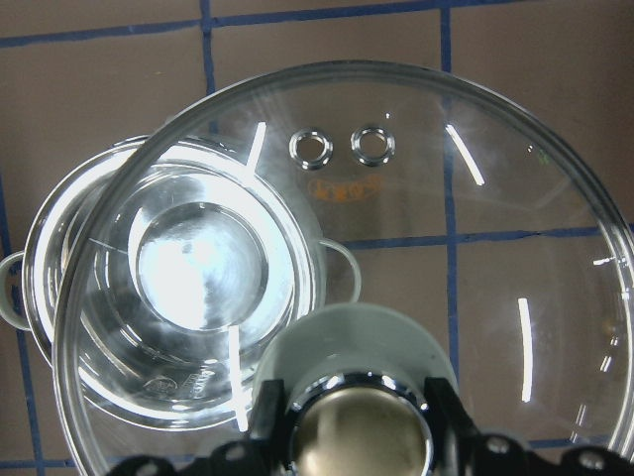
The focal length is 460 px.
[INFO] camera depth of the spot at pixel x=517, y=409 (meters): 0.499
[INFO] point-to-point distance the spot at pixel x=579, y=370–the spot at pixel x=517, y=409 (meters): 0.077
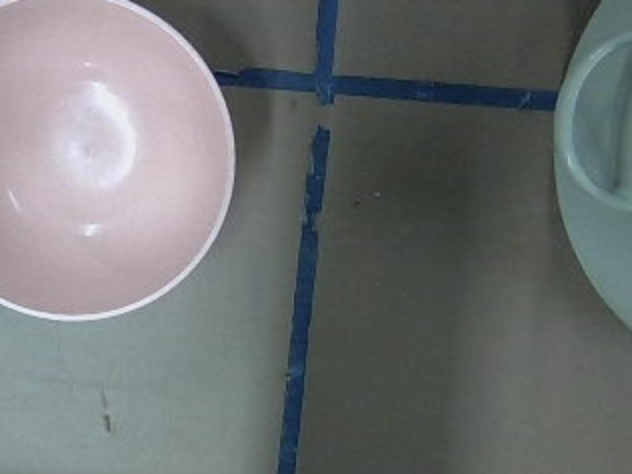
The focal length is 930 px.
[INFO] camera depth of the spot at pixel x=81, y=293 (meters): 0.443
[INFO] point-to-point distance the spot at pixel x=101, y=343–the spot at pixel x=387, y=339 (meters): 0.156
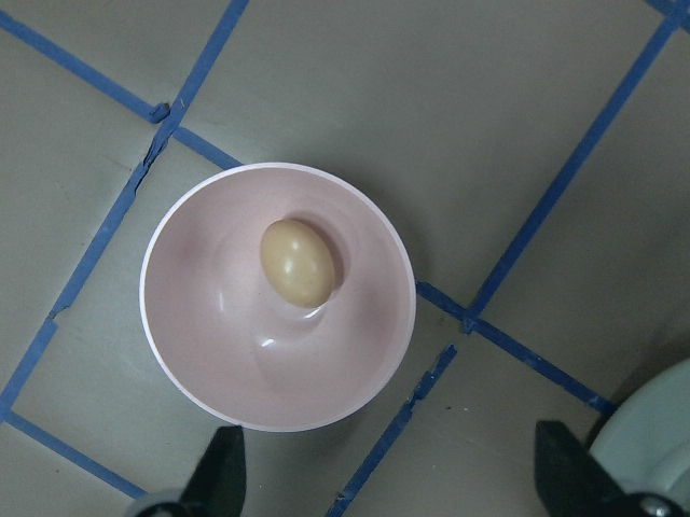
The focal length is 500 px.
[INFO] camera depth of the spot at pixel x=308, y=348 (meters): 0.320
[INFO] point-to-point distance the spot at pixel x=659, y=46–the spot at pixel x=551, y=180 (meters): 0.100
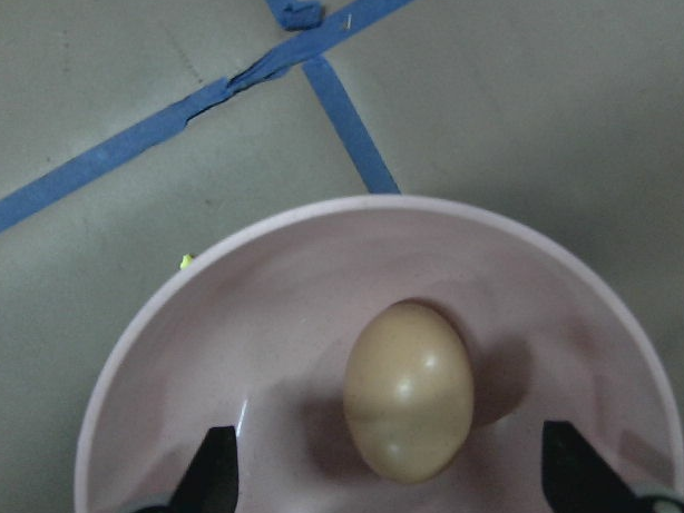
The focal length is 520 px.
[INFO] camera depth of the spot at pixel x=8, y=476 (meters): 0.193
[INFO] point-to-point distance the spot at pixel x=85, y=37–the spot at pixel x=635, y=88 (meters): 0.196
